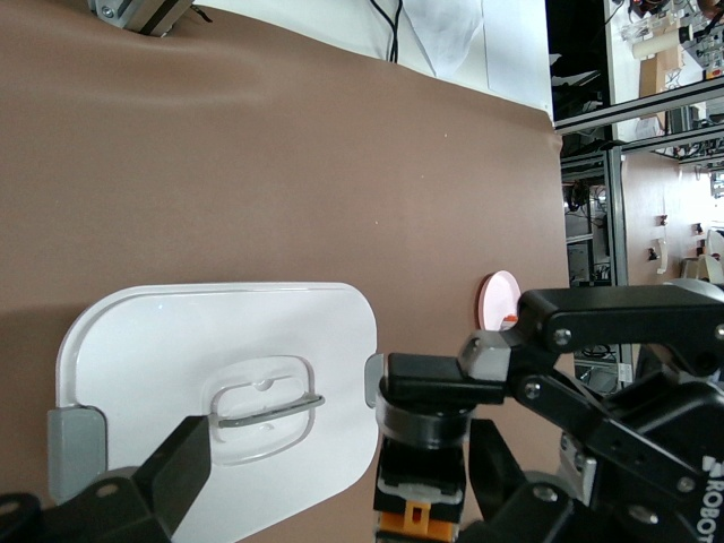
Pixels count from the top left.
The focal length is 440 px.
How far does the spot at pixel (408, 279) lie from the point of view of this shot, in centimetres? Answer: 81.1cm
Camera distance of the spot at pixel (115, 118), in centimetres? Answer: 47.3cm
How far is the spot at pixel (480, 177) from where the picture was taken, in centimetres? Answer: 99.4cm
